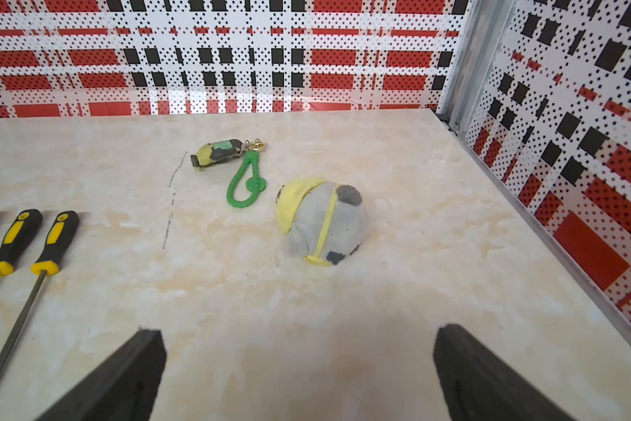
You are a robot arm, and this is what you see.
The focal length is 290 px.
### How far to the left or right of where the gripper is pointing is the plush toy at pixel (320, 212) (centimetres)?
Right by 1.8 centimetres.

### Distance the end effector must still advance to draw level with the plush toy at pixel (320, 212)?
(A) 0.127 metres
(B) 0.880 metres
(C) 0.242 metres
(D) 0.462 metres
A

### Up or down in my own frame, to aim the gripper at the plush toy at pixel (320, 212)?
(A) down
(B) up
A

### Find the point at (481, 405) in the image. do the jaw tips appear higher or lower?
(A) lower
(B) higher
B

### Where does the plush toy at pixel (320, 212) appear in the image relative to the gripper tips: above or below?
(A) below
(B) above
B

